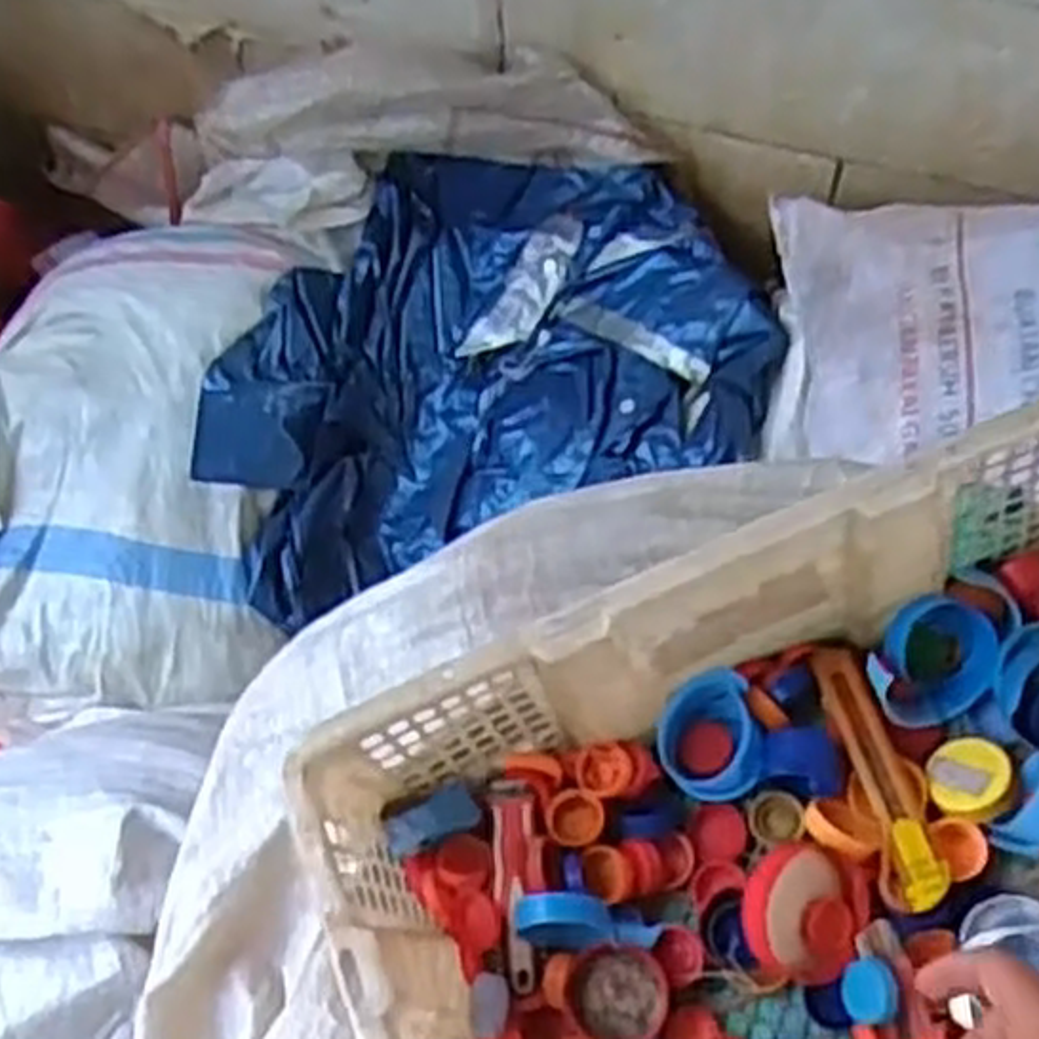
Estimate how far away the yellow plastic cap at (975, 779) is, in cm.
73.4
